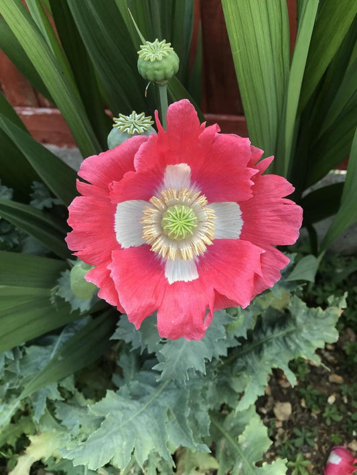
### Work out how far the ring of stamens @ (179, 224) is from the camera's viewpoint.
I'd estimate 34.3 cm.

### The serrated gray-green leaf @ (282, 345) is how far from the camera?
It's about 47.6 cm away.

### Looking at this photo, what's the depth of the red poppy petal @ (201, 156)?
Roughly 32.3 cm.

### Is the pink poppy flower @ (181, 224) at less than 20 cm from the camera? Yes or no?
no

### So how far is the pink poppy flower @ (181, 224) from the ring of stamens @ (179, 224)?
It comes to 0.1 cm.

